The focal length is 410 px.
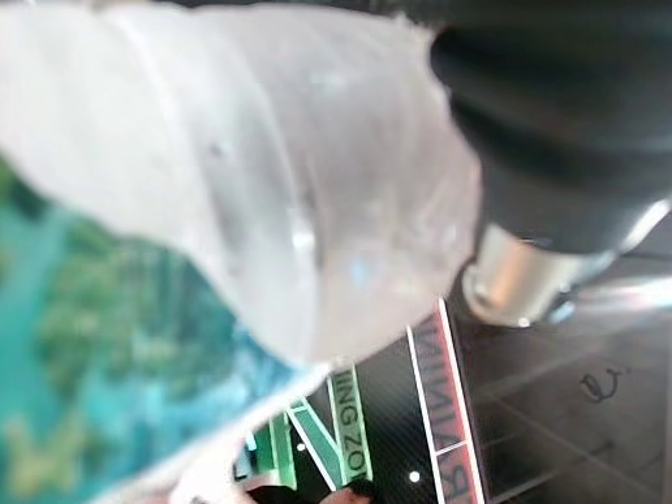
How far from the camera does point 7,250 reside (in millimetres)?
70

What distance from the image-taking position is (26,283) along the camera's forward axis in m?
0.071

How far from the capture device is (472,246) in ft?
0.351

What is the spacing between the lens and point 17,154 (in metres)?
0.073

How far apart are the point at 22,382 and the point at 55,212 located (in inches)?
1.18

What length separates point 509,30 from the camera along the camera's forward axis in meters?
0.055

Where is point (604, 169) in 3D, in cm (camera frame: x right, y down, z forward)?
(4.2, -1.3, 6.5)

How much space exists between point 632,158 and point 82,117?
0.096 meters

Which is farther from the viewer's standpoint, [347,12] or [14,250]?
[347,12]

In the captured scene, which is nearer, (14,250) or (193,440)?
(14,250)

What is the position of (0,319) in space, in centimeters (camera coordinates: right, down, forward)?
(-5.6, 1.1, 6.8)

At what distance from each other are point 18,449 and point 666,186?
11.5 centimetres

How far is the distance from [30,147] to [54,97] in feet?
0.038

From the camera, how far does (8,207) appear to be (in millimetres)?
70

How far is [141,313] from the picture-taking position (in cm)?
8.2

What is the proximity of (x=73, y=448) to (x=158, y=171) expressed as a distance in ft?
0.181

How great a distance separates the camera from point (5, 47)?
7.6cm

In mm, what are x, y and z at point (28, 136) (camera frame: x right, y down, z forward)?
(-56, -21, 75)

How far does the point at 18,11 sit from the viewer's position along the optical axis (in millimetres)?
79

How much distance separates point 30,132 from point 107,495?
0.071 m
